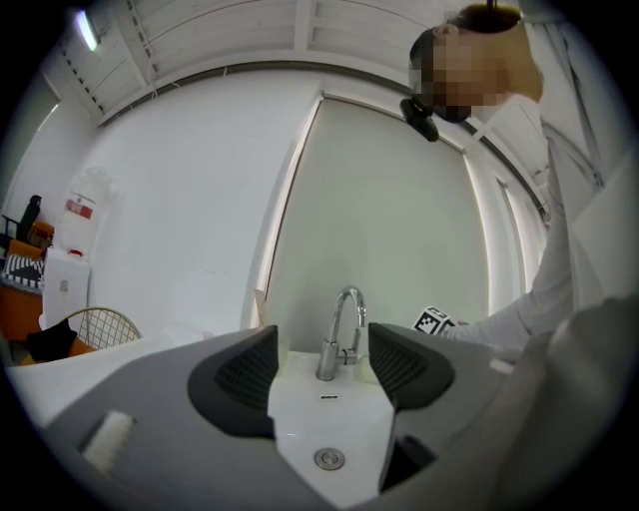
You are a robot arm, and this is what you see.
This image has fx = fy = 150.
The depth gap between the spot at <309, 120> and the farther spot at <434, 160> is 13 cm.
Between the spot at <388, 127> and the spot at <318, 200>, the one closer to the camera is the spot at <318, 200>.
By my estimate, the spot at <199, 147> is 49 cm from the camera.
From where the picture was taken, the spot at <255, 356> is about 6 cm away.
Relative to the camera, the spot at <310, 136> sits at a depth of 76 cm.
